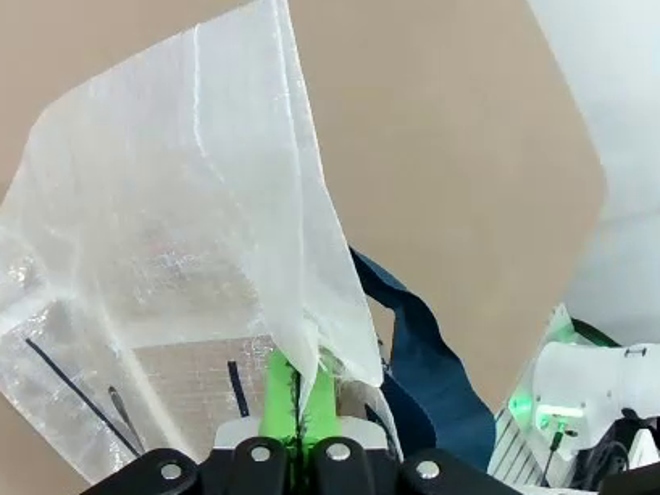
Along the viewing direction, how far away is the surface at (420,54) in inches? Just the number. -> 22.7
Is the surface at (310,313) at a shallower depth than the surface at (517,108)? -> yes
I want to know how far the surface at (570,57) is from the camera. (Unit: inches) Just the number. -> 47.1
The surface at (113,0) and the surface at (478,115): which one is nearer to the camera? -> surface at (113,0)
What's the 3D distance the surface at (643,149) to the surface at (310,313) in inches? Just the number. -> 51.3
